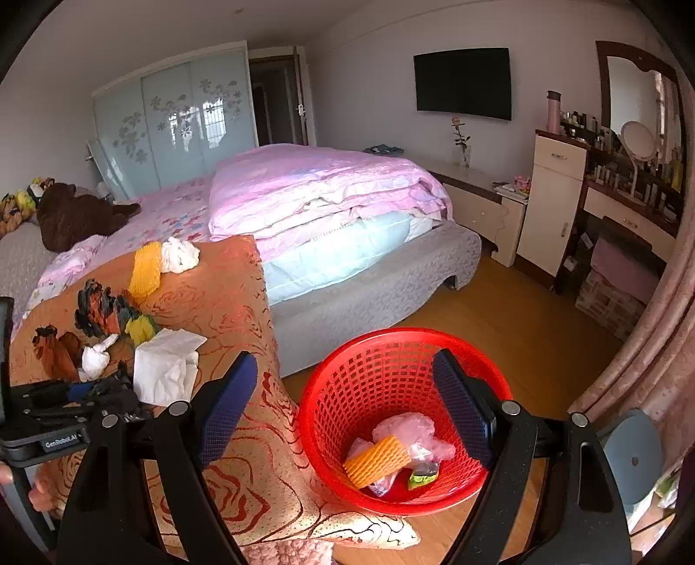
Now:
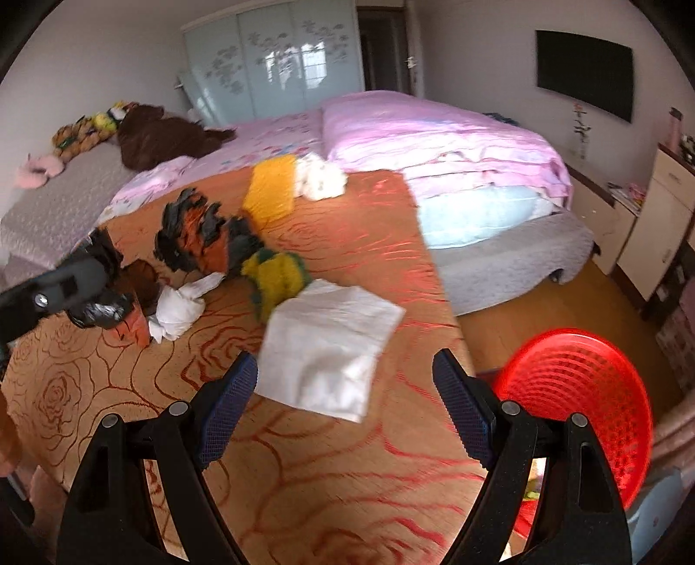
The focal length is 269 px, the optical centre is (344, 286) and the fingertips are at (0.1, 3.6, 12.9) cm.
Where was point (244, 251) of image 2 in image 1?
[127, 318]
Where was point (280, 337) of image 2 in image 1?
[140, 364]
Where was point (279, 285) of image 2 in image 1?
[141, 335]
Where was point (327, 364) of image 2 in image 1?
[161, 374]
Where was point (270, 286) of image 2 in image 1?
[136, 337]
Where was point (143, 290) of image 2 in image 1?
[73, 353]
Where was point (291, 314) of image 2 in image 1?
[143, 349]
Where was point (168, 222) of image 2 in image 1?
[81, 304]
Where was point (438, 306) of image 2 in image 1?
[245, 333]
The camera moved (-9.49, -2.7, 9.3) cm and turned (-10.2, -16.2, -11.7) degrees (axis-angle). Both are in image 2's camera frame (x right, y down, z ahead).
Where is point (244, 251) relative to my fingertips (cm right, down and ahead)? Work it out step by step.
Match in image 1: (127, 318)
Lens distortion: too large to triangulate
Estimated depth ≈ 19.6 cm
Right of the camera ≈ -7.8 cm
Down from the camera ≈ -2.7 cm
Offset = (right, down, depth) − fingertips = (-7.8, -2.7, 19.6) − (0.1, 3.6, 12.9) = (-7.9, -6.3, 6.7) cm
Between the fingers? no
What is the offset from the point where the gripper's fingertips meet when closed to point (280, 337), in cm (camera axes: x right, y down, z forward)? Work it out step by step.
Match in image 1: (140, 364)
Lens distortion: too large to triangulate
Estimated depth ≈ 13.5 cm
Right of the camera ≈ -3.3 cm
Down from the camera ≈ 2.7 cm
Offset = (right, down, depth) − fingertips = (-3.3, 2.7, 13.5) − (0.1, 3.6, 12.9) = (-3.4, -0.9, 0.6) cm
Between the fingers? maybe
